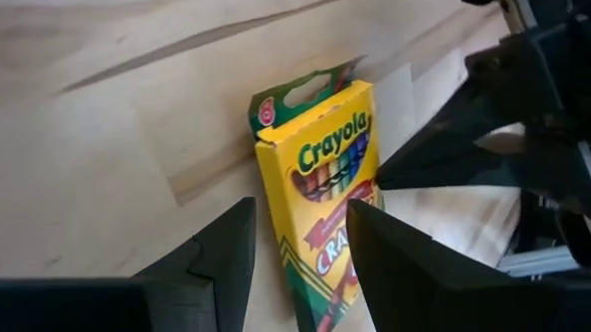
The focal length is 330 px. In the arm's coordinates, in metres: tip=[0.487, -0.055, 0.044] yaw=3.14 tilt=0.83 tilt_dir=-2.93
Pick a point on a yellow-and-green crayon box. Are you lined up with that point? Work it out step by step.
Yellow-and-green crayon box: at (317, 145)
Spot straight below the gripper: (277, 203)
Offset right in the image ~ 0.020 m
Offset up in the image ~ 0.019 m
Image right, in the arm's axes = (cos(yaw), sin(yaw)) = (cos(3.14), sin(3.14)) = (-1.000, 0.002)
Image up, in the arm's axes = (-sin(yaw), cos(yaw)) = (-0.002, -1.000)
Move = offset right * image right + offset up * image up = 0.020 * (-1.000, 0.002) + 0.019 * (-0.002, -1.000) = (-0.020, -0.019) m
New position = tip + move = (0.487, -0.055) + (-0.020, -0.019) = (0.467, -0.074) m
Length of the move = sqrt((-0.020)**2 + (-0.019)**2) = 0.028 m
Lined up (within 0.02 m)? 0.028 >= 0.02, so no
